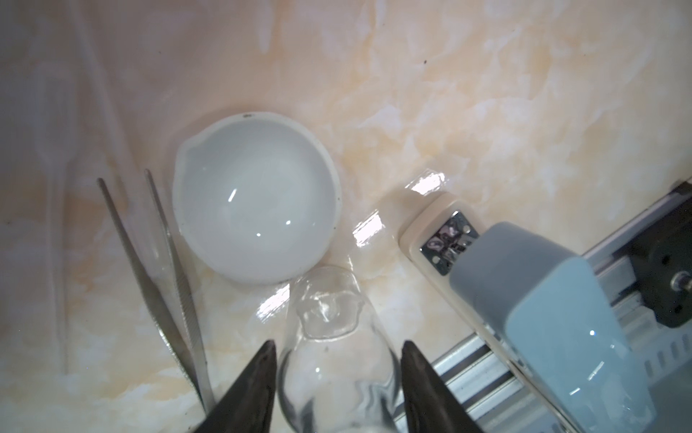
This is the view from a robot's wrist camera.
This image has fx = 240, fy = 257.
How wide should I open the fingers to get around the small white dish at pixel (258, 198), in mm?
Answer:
67 millimeters
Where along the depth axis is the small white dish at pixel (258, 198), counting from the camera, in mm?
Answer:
Roughly 107 millimeters.
